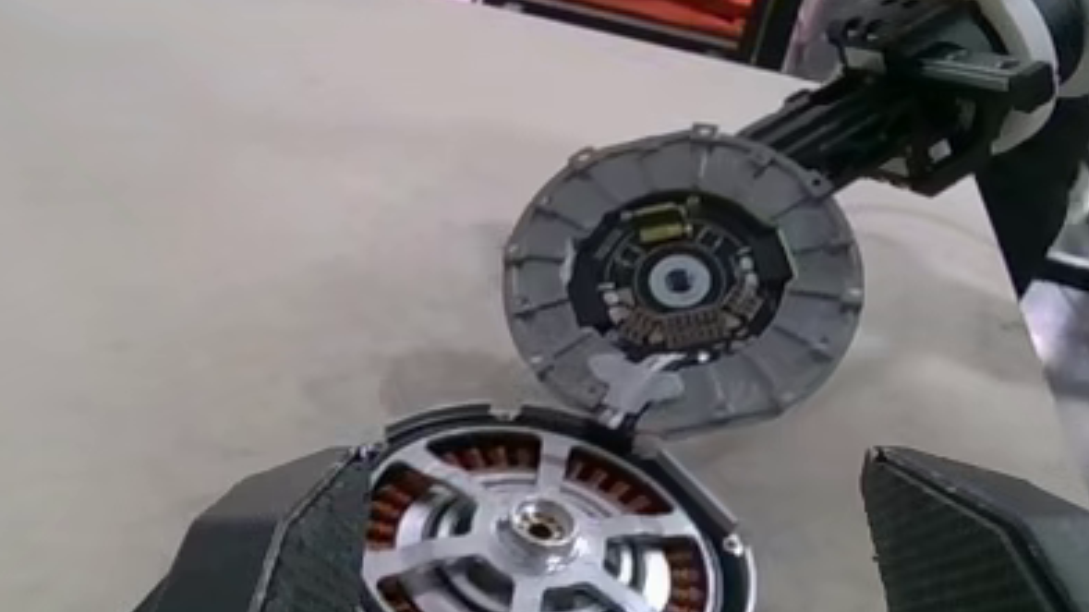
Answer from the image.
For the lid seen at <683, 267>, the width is 8.3 cm.
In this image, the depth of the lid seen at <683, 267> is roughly 26.1 cm.
